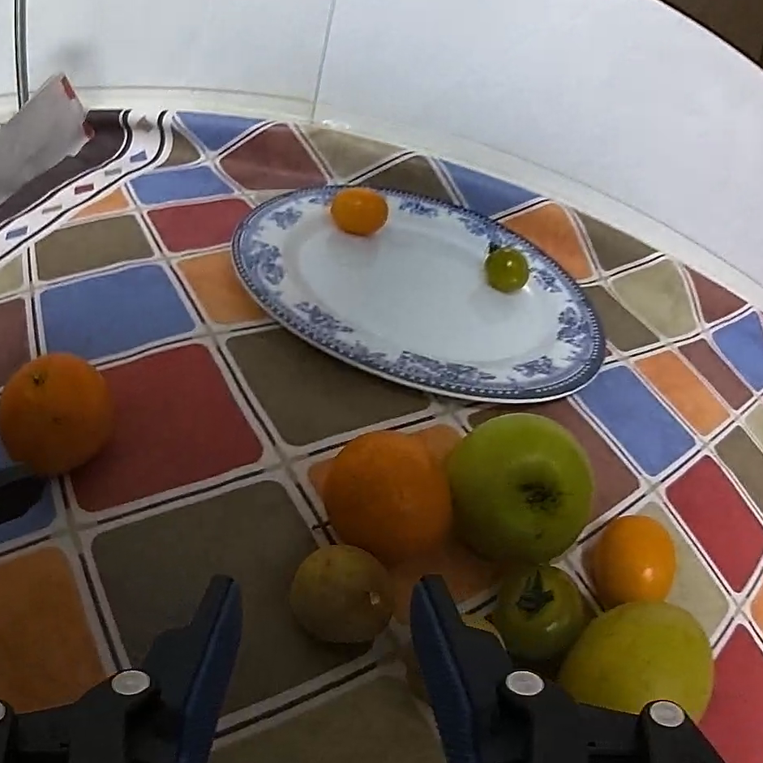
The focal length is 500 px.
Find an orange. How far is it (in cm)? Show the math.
Location: (383, 490)
Edge pixels: (363, 435), (411, 557)
Size in the image = √((411 − 363)² + (557 − 435)²) = 131 px
True size ≈ 3.8 cm
Distance = focal length × true size ÷ size in the image = 500 × 3.8 ÷ 131 = 14.5 cm
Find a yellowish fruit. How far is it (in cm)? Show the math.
Location: (339, 599)
Edge pixels: (289, 593), (390, 593)
Size in the image = 390 − 289 = 101 px
True size ≈ 2.7 cm
Distance = focal length × true size ÷ size in the image = 500 × 2.7 ÷ 101 = 13.4 cm
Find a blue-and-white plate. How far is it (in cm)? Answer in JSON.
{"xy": [401, 303], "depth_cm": 25.4}
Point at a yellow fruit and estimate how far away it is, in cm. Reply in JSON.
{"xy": [636, 654], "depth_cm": 10.7}
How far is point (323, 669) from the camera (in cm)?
13.5
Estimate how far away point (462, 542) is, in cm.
16.8
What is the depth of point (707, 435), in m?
0.244
